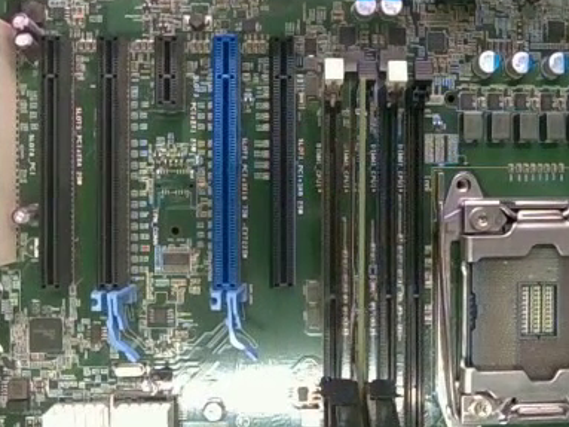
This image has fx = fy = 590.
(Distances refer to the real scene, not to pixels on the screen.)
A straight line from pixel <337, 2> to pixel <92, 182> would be 113 millimetres long.
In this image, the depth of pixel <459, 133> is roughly 216 millimetres.
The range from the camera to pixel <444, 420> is 222 millimetres.
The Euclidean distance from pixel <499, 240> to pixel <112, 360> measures 151 millimetres.
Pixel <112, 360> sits 226 millimetres from the camera.
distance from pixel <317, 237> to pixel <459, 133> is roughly 67 millimetres
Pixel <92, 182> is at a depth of 222 millimetres.
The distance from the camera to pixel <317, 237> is 220 millimetres.
